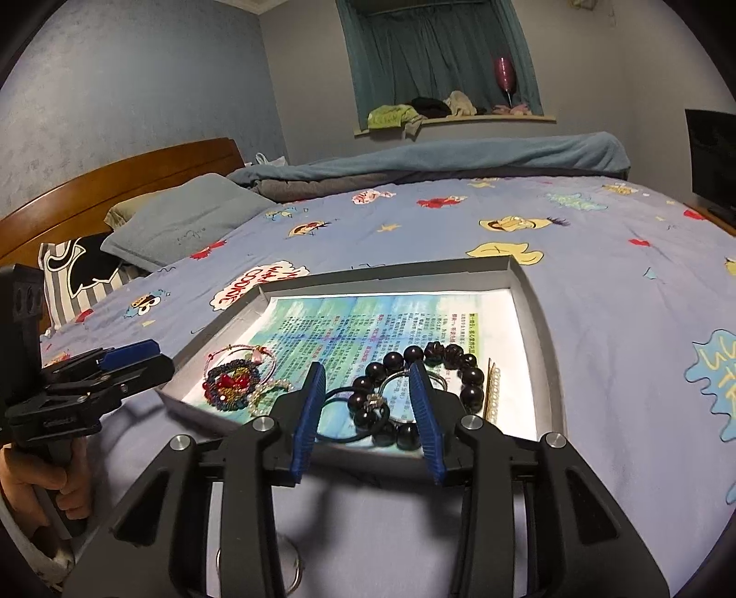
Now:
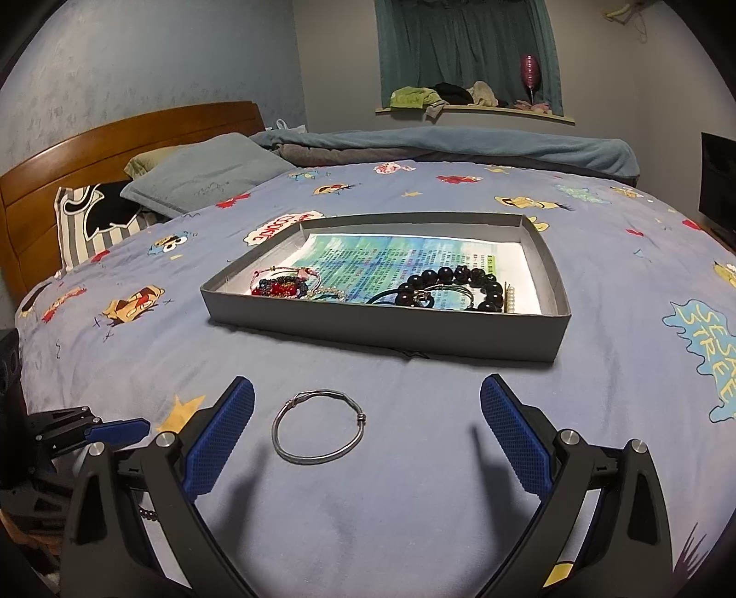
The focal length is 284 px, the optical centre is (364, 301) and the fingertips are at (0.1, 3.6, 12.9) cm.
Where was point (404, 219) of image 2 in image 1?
[371, 275]
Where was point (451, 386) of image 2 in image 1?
[407, 534]
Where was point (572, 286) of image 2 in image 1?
[578, 349]
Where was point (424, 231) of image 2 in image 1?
[395, 287]
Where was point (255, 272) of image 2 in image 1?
[210, 354]
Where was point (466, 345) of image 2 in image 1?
[425, 480]
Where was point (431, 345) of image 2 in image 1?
[384, 473]
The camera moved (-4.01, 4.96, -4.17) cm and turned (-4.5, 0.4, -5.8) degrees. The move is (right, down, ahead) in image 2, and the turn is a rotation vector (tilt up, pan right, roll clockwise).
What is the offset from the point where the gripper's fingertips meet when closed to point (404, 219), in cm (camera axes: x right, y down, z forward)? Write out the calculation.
In image 1: (371, 275)
Lens distortion: too large to triangulate
Depth: about 32.4 cm
Right of the camera: about 4.7 cm
Down from the camera: about -9.7 cm
Offset = (right, down, depth) - fingertips = (4.7, -9.7, 32.4) - (0.1, 3.6, 12.9) = (4.6, -13.3, 19.5) cm
Between the fingers? no
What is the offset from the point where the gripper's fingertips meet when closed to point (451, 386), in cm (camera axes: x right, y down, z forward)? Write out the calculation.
In image 1: (407, 534)
Lens distortion: too large to triangulate
Depth: about 14.5 cm
Right of the camera: about 4.8 cm
Down from the camera: about 4.6 cm
Offset = (right, down, depth) - fingertips = (4.8, 4.6, 14.5) - (0.1, 3.6, 12.9) = (4.7, 1.0, 1.6) cm
Between the fingers? maybe
